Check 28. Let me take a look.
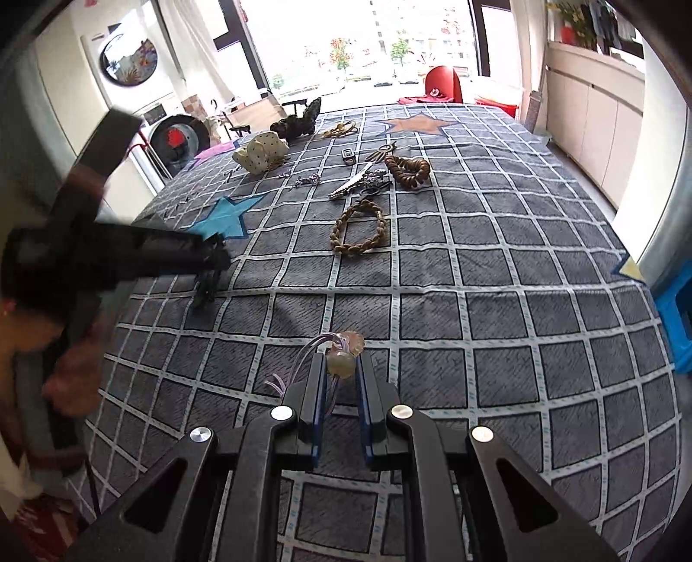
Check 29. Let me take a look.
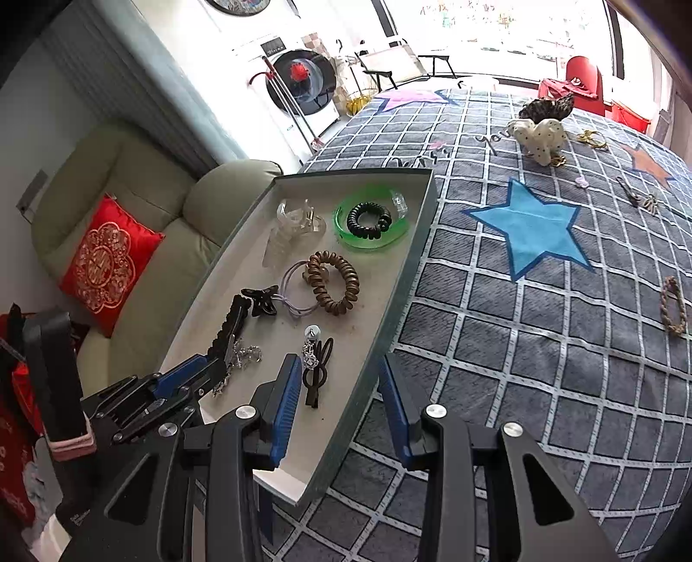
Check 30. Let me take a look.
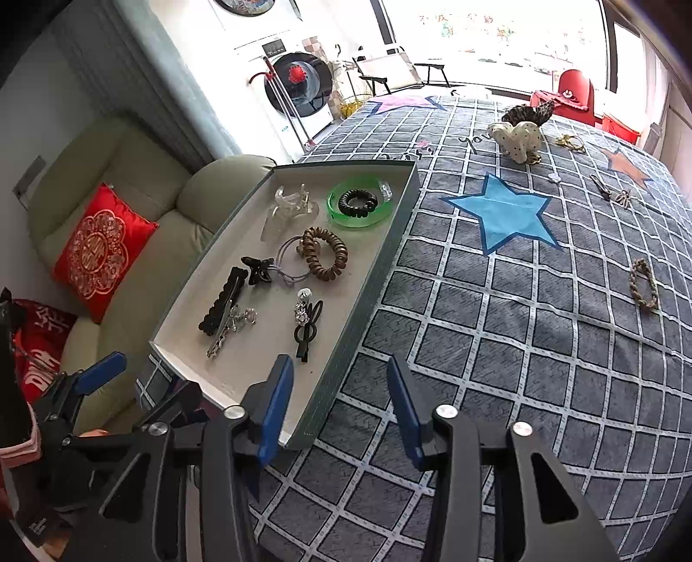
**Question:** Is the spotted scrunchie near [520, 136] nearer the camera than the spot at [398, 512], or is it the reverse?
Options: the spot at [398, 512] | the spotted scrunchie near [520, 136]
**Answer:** the spot at [398, 512]

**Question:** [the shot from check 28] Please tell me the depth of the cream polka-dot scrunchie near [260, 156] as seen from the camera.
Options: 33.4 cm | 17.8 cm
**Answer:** 33.4 cm

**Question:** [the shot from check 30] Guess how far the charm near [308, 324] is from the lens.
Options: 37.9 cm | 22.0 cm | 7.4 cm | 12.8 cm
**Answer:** 22.0 cm

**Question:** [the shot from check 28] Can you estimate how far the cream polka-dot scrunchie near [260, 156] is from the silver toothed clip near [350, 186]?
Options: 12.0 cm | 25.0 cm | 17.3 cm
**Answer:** 17.3 cm

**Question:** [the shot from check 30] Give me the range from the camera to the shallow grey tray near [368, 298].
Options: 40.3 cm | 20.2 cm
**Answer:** 20.2 cm

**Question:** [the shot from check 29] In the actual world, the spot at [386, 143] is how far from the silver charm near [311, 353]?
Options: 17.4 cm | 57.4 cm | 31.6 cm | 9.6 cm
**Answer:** 31.6 cm

